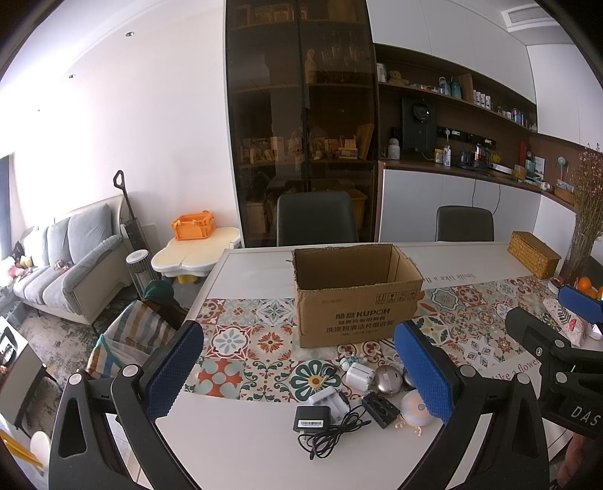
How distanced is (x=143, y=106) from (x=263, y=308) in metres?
1.944

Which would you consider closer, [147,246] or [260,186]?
[260,186]

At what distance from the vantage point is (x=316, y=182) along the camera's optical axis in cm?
136.2

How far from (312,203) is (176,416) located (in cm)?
101.0

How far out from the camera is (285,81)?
100.1cm

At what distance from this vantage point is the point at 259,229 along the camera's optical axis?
4.944 ft

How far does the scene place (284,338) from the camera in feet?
1.551

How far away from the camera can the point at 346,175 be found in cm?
134.3

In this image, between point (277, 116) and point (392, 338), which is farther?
point (277, 116)

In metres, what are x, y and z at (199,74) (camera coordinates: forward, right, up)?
(1.210, -0.741, 1.351)

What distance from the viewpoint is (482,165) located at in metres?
1.195

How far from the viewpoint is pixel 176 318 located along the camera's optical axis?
567 mm

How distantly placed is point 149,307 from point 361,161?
125.0 centimetres

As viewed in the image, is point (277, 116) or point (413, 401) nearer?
point (413, 401)

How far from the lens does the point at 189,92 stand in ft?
4.174

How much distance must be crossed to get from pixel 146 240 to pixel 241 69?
1.614 meters

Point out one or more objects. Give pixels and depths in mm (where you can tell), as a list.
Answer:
- sofa (68, 260)
- white plug cube (360, 374): 334 mm
- pink round gadget (412, 408): 272 mm
- white battery charger (332, 401): 330 mm
- black remote (380, 404): 295 mm

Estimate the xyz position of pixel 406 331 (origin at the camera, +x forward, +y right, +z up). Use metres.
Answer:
(0.096, 0.050, -0.035)
